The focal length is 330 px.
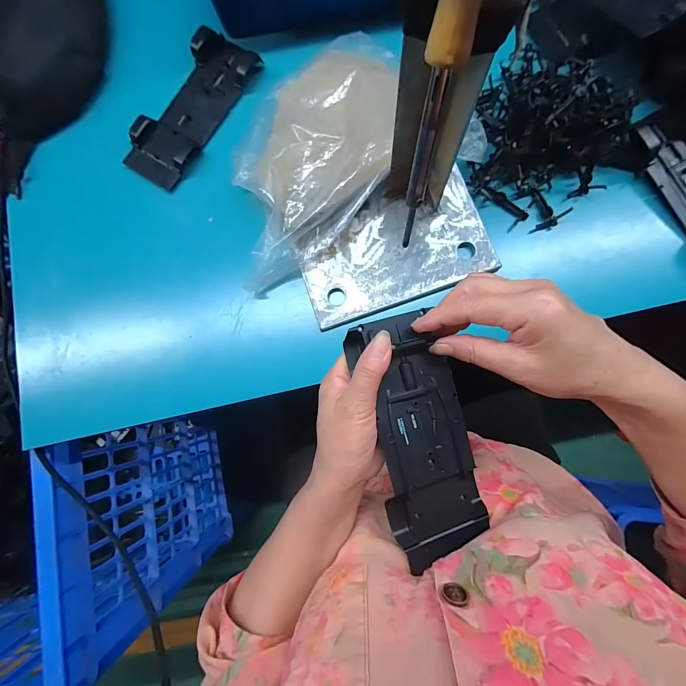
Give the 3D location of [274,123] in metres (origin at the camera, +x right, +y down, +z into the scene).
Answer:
(-0.073, -0.233, 0.353)

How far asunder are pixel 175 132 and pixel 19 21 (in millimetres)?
175

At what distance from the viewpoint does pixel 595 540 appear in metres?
0.215

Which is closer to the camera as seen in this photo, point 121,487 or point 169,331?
point 169,331

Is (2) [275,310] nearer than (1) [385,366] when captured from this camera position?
No

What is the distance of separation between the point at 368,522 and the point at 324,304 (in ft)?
0.693

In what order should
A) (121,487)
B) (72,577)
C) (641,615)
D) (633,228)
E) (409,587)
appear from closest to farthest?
(641,615)
(409,587)
(633,228)
(72,577)
(121,487)

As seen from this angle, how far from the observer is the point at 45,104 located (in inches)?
14.90

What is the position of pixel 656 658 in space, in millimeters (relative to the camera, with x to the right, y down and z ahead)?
(150, 151, 159)

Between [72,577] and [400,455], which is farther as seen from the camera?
[72,577]

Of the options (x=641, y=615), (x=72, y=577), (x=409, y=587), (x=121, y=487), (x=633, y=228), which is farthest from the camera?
(x=121, y=487)

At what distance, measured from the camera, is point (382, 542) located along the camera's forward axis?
0.272 meters

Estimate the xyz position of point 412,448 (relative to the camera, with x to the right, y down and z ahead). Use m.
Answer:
(0.052, 0.080, 0.251)

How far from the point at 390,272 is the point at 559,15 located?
0.345m

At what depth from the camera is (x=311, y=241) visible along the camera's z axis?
1.132 feet

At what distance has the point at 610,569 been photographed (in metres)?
0.194

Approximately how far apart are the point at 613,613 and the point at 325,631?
6.32 inches

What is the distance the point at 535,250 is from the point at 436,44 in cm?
24.1

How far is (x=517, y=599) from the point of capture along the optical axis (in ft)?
0.623

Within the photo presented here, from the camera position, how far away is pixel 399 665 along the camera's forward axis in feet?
0.581

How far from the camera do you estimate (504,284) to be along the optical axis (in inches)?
8.67

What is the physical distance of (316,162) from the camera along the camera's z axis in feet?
1.093

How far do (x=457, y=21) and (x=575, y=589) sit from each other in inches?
11.94
